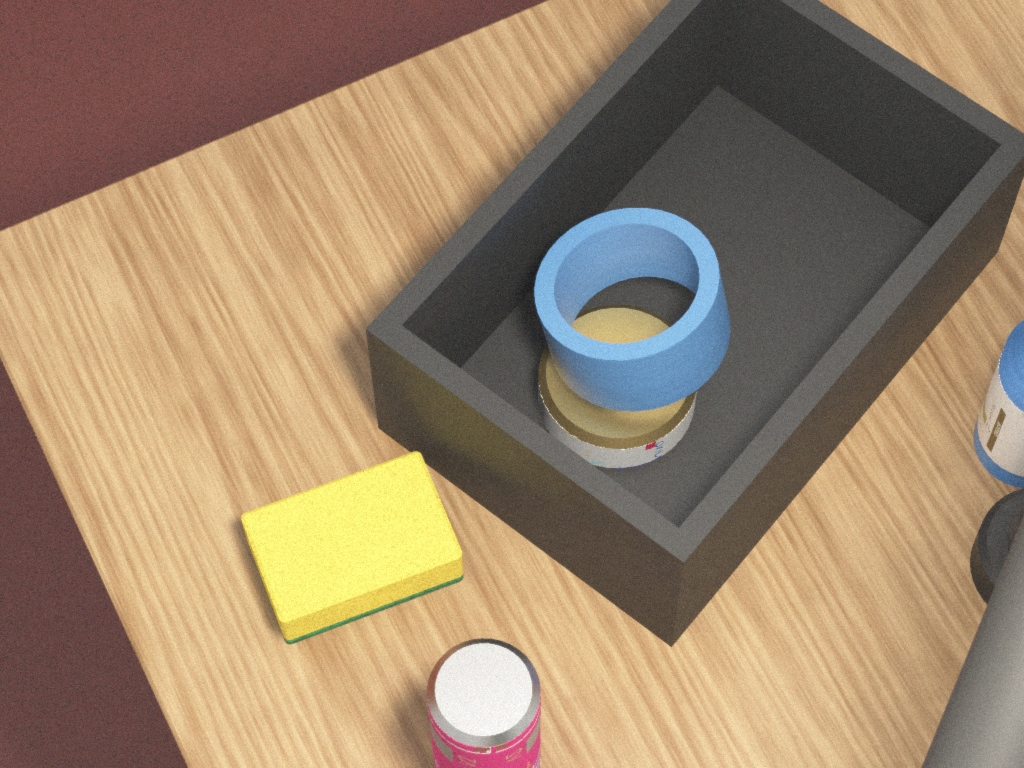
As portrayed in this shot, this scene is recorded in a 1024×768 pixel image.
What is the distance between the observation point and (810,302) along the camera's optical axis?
4.701 feet

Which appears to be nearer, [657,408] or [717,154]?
[657,408]

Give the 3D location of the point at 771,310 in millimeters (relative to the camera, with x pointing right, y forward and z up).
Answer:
(143, 1431, 41)

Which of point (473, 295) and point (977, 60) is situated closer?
point (473, 295)

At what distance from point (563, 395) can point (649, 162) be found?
0.570ft

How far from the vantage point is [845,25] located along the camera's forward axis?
4.502 feet

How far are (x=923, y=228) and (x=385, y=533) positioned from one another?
357 mm

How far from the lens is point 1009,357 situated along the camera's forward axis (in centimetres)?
130.7

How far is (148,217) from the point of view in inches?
57.56

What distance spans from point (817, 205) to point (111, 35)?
1.038 m

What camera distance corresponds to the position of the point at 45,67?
231.2cm

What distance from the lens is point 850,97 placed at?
140.5cm

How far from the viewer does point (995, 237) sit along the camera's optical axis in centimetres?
141.4

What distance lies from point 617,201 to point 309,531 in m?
0.271

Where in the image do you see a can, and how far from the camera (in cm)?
(484, 707), 119.7 cm

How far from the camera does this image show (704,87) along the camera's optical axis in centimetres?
147.7

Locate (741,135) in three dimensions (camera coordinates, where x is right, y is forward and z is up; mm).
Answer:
(131, 1479, 142)

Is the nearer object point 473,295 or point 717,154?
point 473,295
